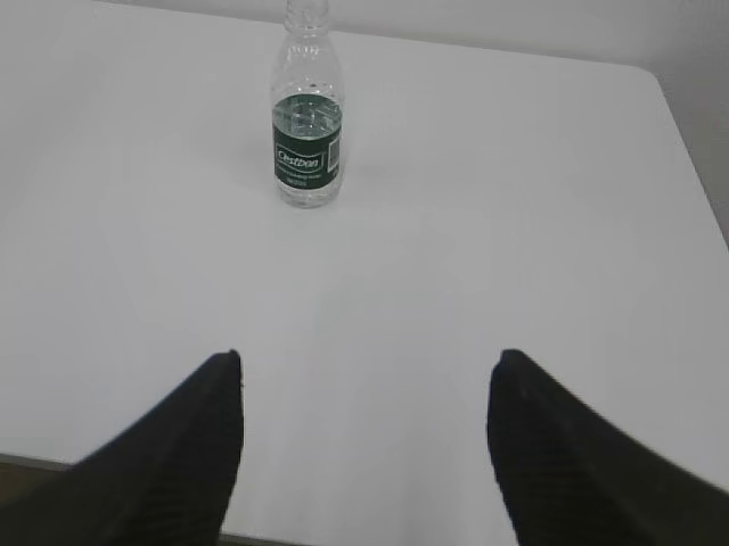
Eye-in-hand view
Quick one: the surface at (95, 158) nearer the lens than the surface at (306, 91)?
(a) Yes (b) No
b
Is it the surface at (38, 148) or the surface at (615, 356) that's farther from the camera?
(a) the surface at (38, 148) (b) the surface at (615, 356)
a
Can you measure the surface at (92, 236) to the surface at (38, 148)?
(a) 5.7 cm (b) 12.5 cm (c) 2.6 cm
b
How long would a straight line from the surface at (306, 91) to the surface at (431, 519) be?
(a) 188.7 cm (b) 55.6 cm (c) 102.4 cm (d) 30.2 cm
d
